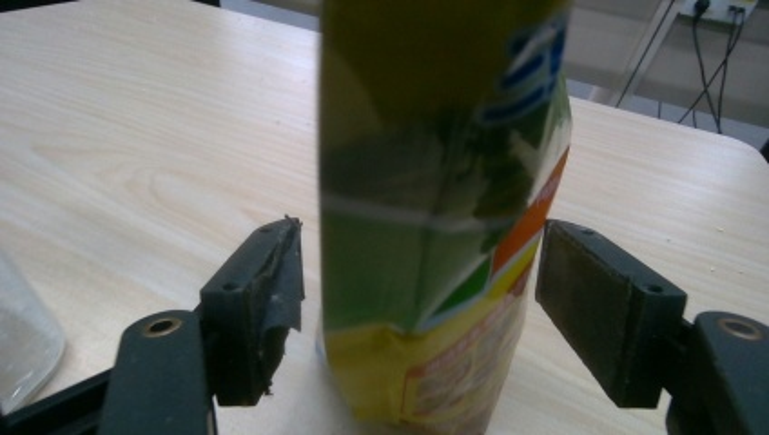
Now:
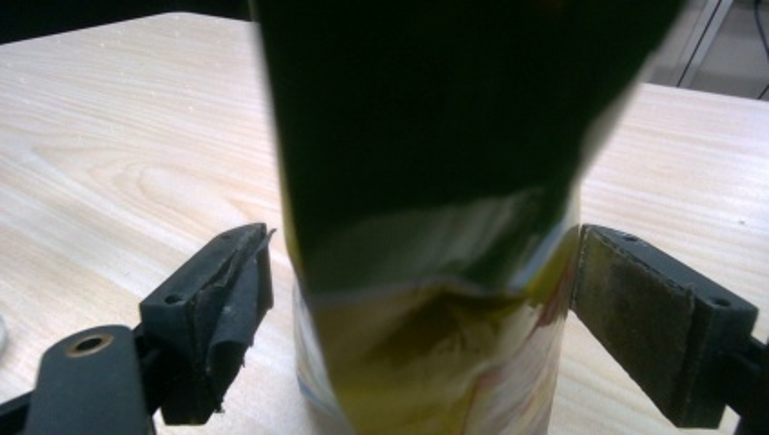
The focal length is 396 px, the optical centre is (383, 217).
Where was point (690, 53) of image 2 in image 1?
[637, 61]
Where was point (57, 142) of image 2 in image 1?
[57, 141]
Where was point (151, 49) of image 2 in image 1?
[132, 37]
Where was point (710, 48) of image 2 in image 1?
[654, 58]
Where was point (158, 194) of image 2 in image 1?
[173, 202]
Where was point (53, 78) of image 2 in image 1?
[33, 66]
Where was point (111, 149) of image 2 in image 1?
[115, 152]
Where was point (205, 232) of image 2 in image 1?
[226, 242]
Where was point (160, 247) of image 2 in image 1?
[187, 256]
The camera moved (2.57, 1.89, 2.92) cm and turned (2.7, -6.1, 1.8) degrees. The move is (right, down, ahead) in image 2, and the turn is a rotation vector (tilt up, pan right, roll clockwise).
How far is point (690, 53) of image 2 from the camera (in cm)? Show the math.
Match in image 1: (637, 61)
Lens distortion: small
Without the rotation = (637, 61) rotated by (-2.7, 6.1, -1.8) degrees = (690, 62)
Disparity in y = 62 − 53 = 9 px, too small to triangulate
Depth by eye ≈ 131.2 cm
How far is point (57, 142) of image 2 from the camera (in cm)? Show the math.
Match in image 1: (57, 141)
Lens distortion: small
Without the rotation = (57, 141) rotated by (-2.7, 6.1, -1.8) degrees = (122, 174)
Disparity in x = 122 − 57 = 65 px
Pixels from centre = 122 − 383 = -261 px
Depth = (focal length × move right − pixels from centre × move ahead) ÷ disparity = (396 × 2.57 − (-261) × 2.92) ÷ 65 = (1017.72 − (-762.12)) ÷ 65 = 1779.84 ÷ 65 = 27.4 cm
